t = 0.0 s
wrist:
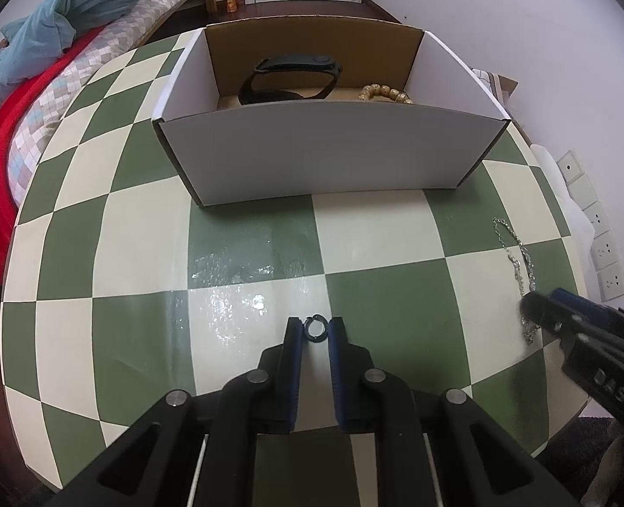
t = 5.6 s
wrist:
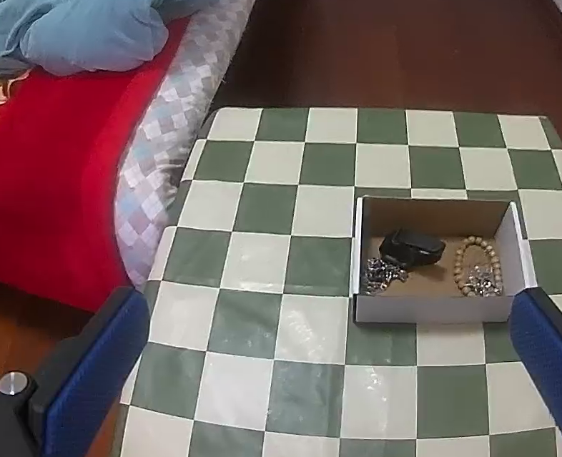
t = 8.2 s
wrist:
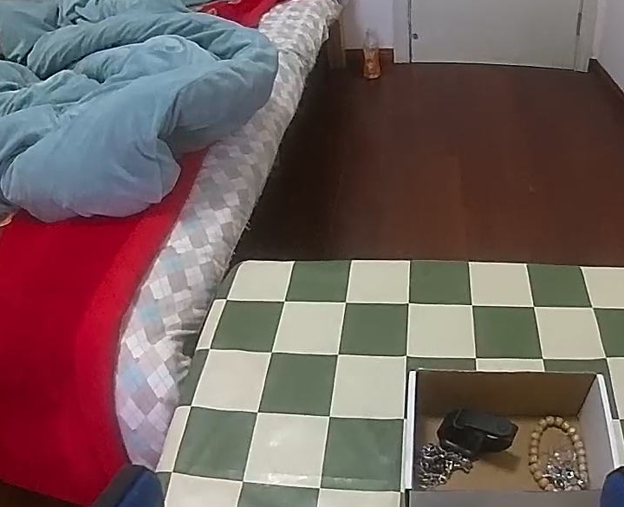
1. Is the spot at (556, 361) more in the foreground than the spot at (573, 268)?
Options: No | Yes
Yes
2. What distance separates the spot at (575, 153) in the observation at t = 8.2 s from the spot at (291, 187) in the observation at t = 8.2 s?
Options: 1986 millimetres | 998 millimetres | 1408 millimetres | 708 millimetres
998 millimetres
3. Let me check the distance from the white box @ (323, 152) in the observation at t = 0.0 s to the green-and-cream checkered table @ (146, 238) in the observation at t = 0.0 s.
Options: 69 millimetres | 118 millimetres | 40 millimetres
118 millimetres
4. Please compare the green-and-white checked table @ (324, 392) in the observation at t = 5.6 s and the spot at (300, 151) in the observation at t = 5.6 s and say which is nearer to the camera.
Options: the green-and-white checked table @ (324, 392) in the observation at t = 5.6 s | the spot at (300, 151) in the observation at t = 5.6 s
the green-and-white checked table @ (324, 392) in the observation at t = 5.6 s
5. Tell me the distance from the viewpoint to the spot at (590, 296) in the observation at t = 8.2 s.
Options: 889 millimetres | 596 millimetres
596 millimetres
